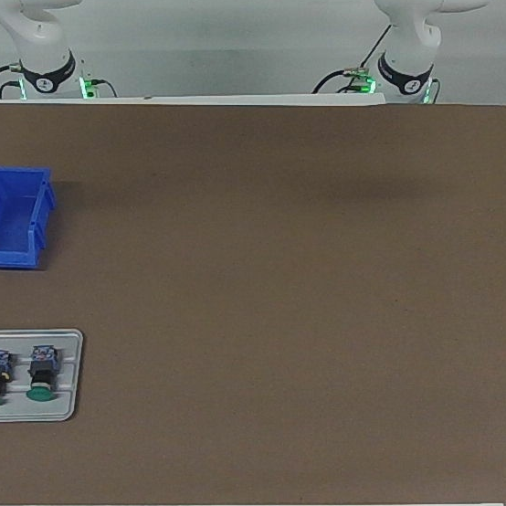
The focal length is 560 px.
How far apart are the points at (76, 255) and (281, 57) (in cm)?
120.0
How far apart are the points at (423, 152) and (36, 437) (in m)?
0.89
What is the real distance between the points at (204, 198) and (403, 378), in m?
0.48
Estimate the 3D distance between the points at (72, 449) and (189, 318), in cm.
26.5
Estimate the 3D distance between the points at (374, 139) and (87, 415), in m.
0.78
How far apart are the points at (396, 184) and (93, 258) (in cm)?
60.3
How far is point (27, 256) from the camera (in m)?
0.97
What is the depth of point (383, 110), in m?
1.24
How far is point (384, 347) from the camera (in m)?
0.92
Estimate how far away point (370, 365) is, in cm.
90.3
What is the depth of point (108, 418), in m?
0.85
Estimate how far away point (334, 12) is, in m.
1.79
